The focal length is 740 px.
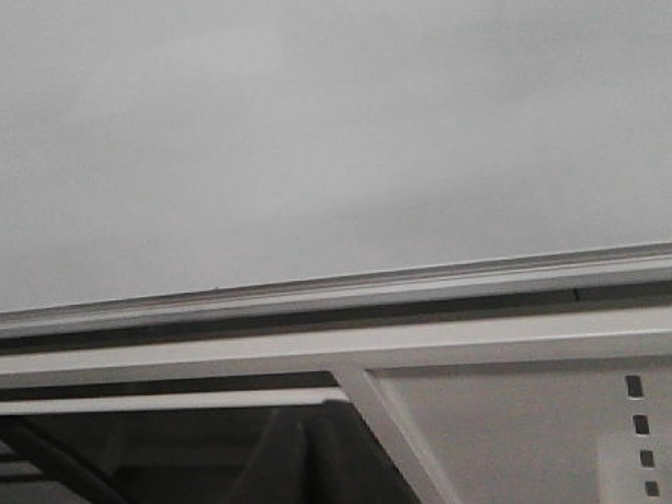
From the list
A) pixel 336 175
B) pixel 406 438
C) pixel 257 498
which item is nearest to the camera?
pixel 257 498

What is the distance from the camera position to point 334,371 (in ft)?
1.342

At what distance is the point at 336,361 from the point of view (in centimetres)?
39.5

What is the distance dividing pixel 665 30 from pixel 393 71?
3.24 inches

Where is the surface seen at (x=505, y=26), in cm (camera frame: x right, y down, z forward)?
(5.2, -6.9, 23.1)

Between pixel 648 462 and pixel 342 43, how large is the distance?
0.350 metres

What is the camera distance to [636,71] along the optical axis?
0.774 ft

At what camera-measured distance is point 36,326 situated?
0.416m

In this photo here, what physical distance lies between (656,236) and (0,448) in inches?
20.08

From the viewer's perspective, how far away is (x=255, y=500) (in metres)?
0.083

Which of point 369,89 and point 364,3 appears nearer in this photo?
point 364,3

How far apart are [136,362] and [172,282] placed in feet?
0.300

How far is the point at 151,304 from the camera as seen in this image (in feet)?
1.267

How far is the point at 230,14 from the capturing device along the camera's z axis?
9.54 inches

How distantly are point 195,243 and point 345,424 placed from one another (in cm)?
24.6

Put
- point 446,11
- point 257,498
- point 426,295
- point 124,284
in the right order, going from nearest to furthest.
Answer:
point 257,498
point 446,11
point 426,295
point 124,284

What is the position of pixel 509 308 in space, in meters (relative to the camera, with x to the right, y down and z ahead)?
(0.084, 0.028, 0.361)

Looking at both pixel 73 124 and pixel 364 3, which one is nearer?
pixel 364 3

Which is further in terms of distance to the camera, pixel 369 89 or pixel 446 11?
pixel 369 89

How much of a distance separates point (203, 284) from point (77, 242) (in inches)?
2.46

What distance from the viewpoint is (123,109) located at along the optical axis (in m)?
0.281

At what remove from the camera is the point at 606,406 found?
0.417m

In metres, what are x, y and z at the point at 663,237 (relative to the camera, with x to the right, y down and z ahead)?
(0.124, -0.005, 0.286)
